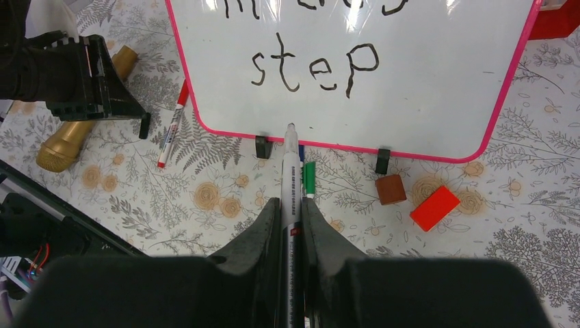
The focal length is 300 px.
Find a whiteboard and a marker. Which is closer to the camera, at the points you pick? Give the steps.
Whiteboard: pixel (383, 73), depth ≈ 29.3 cm
Marker: pixel (167, 143), depth ≈ 44.1 cm
Compare the depths: 29.3 < 44.1
Answer: whiteboard
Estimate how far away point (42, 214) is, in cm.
47.0
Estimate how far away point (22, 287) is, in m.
0.466
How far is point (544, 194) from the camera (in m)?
0.315
